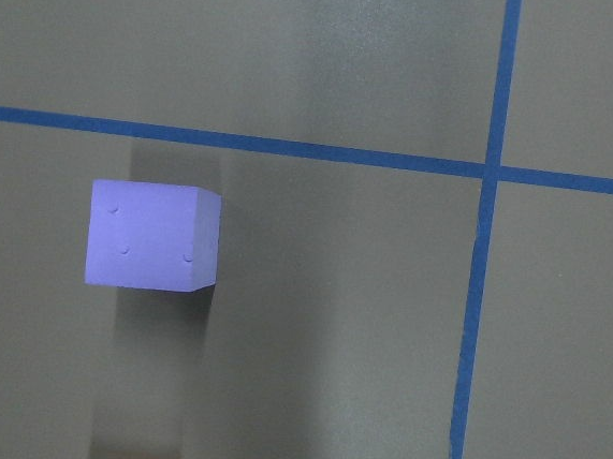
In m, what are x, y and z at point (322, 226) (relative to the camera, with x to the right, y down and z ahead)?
(0.011, -0.002, 0.338)

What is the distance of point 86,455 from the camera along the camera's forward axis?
13.51 inches

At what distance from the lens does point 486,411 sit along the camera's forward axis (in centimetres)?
32.9

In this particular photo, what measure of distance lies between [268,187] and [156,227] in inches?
3.44

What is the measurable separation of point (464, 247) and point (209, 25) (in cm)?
23.1

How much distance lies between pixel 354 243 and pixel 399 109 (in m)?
0.10

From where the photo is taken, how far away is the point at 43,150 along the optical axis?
1.149ft

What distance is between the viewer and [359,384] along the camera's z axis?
334 mm

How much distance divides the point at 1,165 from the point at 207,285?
0.17 meters

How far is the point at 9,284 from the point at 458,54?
0.35 meters

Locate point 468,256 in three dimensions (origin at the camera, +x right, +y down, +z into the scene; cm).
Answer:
(10.9, 1.8, 33.2)

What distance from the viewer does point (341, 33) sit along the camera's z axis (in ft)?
1.11

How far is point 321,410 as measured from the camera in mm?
335

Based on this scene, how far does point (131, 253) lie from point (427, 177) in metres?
0.19

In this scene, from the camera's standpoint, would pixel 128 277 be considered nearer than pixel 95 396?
Yes

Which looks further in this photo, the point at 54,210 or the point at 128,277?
the point at 54,210

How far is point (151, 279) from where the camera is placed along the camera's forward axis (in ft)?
0.92

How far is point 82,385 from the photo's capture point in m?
0.34

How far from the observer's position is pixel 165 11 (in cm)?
34.7

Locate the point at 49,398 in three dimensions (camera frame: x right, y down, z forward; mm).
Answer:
(-178, 118, 345)
